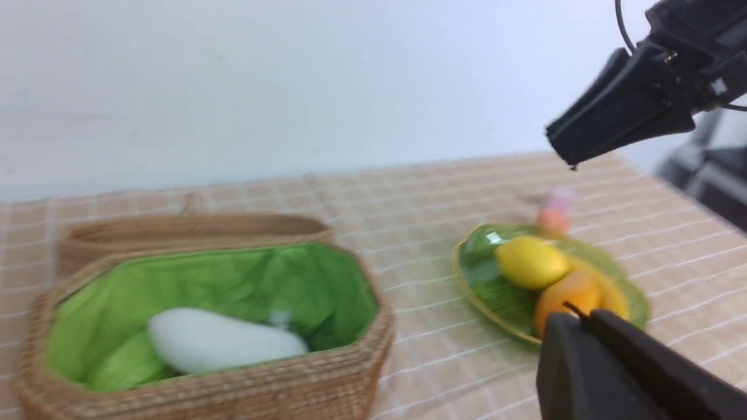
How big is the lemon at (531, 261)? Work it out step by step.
True size ≈ 7.2 cm
Endpoints: (505, 277), (555, 247)
Size in the image = √((555 − 505)² + (277 − 247)²) = 58 px
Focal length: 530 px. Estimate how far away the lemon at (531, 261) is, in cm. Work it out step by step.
Distance = focal length × true size ÷ size in the image = 530 × 7.2 ÷ 58 = 65.8 cm
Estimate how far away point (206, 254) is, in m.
0.486
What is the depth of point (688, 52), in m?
0.290
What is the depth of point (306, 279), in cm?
52.2
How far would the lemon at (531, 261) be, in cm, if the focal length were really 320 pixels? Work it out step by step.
Distance = focal length × true size ÷ size in the image = 320 × 7.2 ÷ 58 = 39.7 cm
